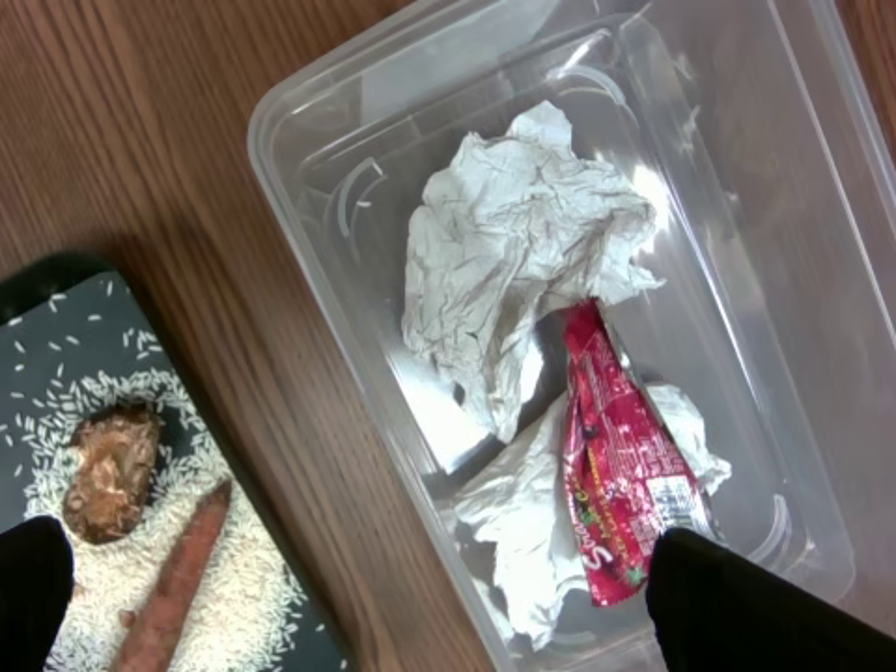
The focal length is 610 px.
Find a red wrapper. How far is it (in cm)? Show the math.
Pixel: (631, 488)
Endpoints: (565, 462), (670, 435)
Size in pixels = sqrt((670 - 565)^2 + (462 - 435)^2) = 108 px
Real size: about 4.7 cm
Depth = focal length * real size / size in pixels = 610 * 4.7 / 108 = 26.5 cm
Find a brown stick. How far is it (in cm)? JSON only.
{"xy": [155, 635], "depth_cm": 28.7}
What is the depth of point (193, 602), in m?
0.309
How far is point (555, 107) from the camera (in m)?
0.289
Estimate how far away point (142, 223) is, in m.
0.291
